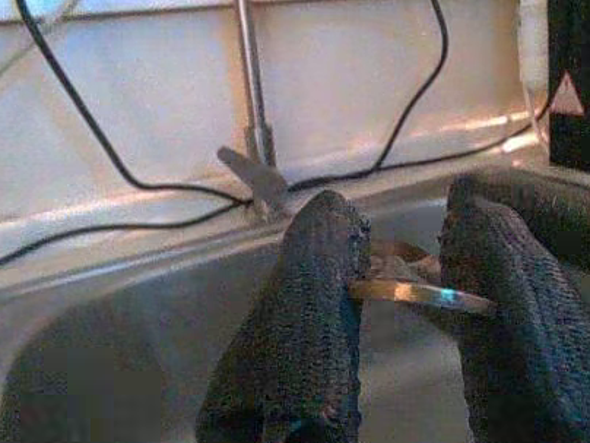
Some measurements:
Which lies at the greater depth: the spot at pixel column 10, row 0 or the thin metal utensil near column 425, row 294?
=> The spot at pixel column 10, row 0 sits farther back.
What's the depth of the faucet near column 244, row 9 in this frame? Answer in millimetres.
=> 514 millimetres, roughly.
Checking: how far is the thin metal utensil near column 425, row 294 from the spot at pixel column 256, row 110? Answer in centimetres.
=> Roughly 49.0 centimetres in a straight line.
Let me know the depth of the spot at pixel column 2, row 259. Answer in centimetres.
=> Close to 53.1 centimetres.
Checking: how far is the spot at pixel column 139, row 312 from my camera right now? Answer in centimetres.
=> About 49.6 centimetres.
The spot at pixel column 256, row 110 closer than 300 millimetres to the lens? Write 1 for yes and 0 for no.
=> 0
